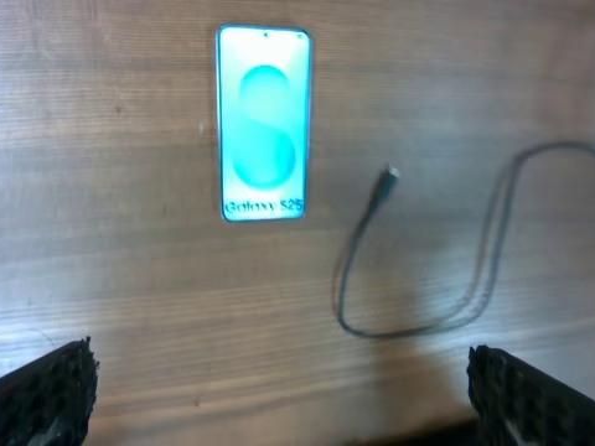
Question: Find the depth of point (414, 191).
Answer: 37.5 cm.

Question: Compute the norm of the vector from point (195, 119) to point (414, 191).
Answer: 20.5 cm.

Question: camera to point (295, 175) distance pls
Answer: 32.9 cm.

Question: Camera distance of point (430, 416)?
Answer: 47.2 cm.

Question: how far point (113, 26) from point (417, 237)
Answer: 30.7 cm.

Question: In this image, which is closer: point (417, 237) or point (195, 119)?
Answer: Point (195, 119).

